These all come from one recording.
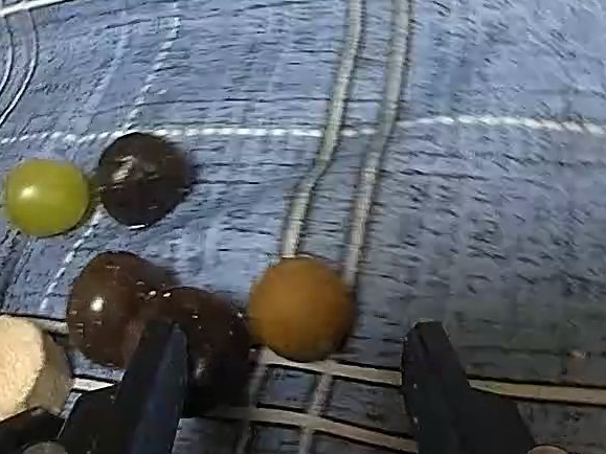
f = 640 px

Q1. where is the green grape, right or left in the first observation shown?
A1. Left.

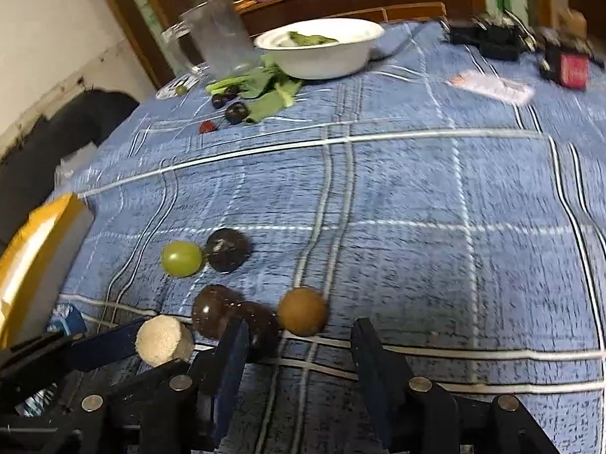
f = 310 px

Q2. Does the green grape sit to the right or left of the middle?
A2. Left.

